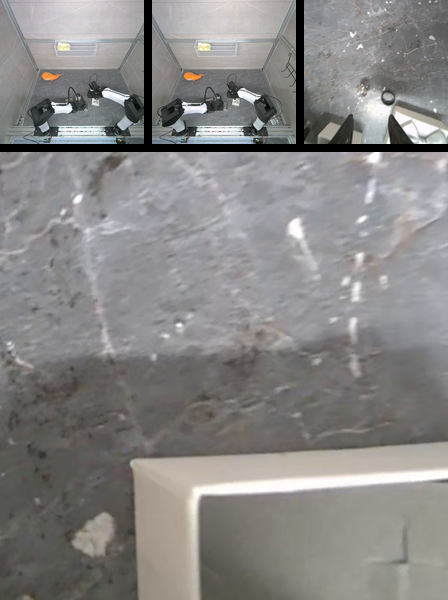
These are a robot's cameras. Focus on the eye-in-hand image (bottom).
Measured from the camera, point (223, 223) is 11.8 centimeters away.
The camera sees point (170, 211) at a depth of 11.4 centimeters.
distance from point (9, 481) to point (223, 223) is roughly 5.9 centimeters
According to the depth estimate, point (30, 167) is 10.4 centimeters from the camera.
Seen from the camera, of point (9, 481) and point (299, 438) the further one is point (299, 438).
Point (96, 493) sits 10.8 centimeters from the camera.
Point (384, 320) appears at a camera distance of 13.0 centimeters.
